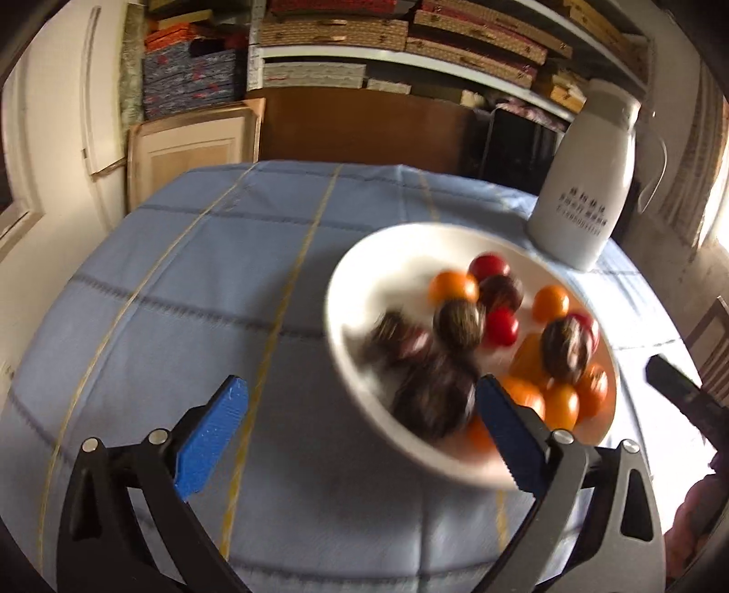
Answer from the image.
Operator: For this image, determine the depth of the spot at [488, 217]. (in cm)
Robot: About 40.3 centimeters.
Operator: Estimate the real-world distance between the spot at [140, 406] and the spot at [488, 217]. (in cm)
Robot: About 49.1 centimeters.
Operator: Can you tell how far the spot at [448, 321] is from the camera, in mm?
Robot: About 179 millimeters.
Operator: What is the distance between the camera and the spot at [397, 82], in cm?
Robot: About 85.8 centimeters.
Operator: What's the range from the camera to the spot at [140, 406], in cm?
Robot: About 14.0 centimeters.
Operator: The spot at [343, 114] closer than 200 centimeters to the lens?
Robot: Yes.
